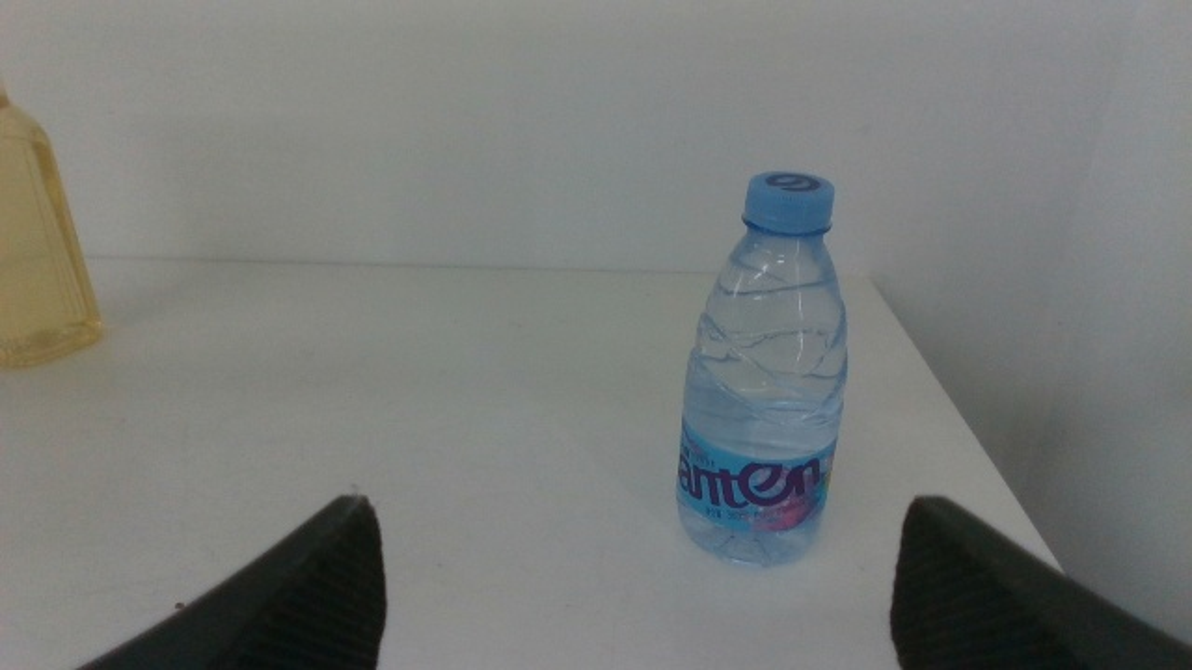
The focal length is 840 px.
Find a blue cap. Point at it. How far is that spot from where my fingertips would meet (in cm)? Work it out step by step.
Where the fingertips would meet: at (642, 558), depth: about 11.9 cm
Blue cap: at (788, 198), depth: about 30.3 cm
Forward = object depth - fingertip depth = 30.3 - 11.9 = 18.4 cm
Right of the fingertips: about 6.3 cm
Down from the fingertips: about -8.0 cm
Distance = sqrt(forward^2 + right^2 + down^2) = sqrt(18.4^2 + 6.3^2 + (-8.0)^2) = 21.0 cm
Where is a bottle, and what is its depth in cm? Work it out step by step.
Location: (768, 361)
Edge pixels: (740, 563), (793, 174)
Apparent size = sqrt((793 - 740)^2 + (563 - 174)^2) = 393 px
Physical size: about 16.8 cm
Distance = focal length * physical size / apparent size = 840 * 16.8 / 393 = 35.9 cm
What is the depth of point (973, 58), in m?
0.58
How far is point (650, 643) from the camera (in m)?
0.34
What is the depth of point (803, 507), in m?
0.35
